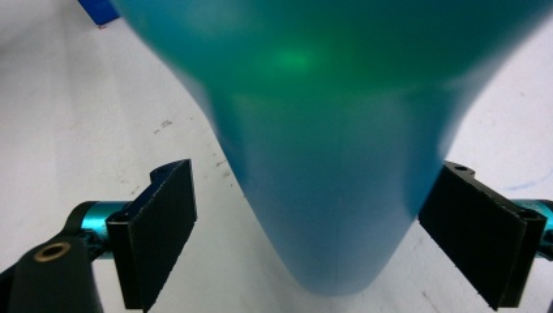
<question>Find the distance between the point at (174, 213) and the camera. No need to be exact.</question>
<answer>~0.09 meters</answer>
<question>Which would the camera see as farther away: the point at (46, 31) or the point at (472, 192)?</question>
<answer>The point at (46, 31)</answer>
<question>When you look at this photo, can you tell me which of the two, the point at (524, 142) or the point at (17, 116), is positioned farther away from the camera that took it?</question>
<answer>The point at (17, 116)</answer>
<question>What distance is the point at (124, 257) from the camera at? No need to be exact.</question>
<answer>~0.07 meters</answer>
